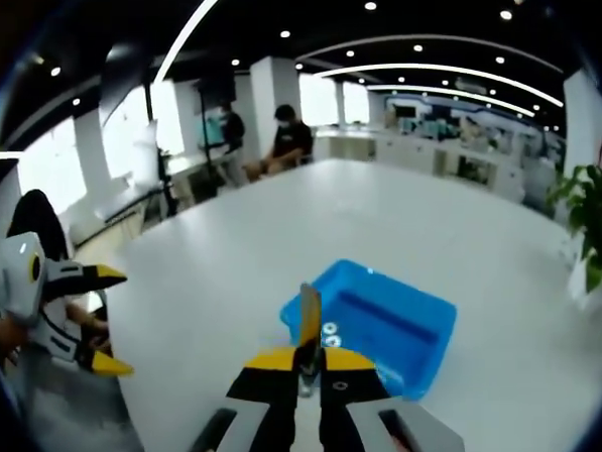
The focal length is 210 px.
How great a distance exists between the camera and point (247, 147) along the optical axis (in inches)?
160.49

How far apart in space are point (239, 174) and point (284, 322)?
2282 millimetres

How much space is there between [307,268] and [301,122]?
2016mm

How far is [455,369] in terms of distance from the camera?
0.157m

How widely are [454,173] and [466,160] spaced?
44.8cm

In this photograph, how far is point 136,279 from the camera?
1.176 ft

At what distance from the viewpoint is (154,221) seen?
1669 millimetres

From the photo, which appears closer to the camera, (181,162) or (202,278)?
(202,278)

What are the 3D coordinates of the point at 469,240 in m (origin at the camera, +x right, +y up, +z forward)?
(0.378, -0.026, 0.372)

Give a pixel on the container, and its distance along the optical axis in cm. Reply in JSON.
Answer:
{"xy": [386, 327], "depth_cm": 23.3}

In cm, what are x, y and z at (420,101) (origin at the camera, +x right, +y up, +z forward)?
(288.4, 313.1, 400.0)

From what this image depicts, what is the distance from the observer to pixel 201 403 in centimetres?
15.7

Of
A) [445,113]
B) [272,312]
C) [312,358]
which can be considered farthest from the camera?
[445,113]

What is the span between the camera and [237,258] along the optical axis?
400 millimetres

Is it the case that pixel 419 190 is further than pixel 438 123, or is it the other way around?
pixel 438 123

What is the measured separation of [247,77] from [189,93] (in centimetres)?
124.4

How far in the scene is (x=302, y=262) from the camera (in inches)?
14.63

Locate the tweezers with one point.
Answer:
(309, 322)

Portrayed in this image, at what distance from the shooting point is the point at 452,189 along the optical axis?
0.657m
